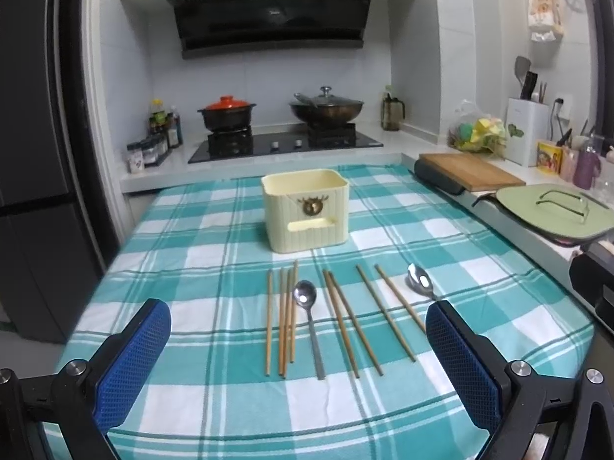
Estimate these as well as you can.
[INFO] the cream utensil holder @ (305, 203) - width (mm): 159
[INFO] the green pan @ (558, 212) → the wooden cutting board @ (470, 170) length (mm): 310
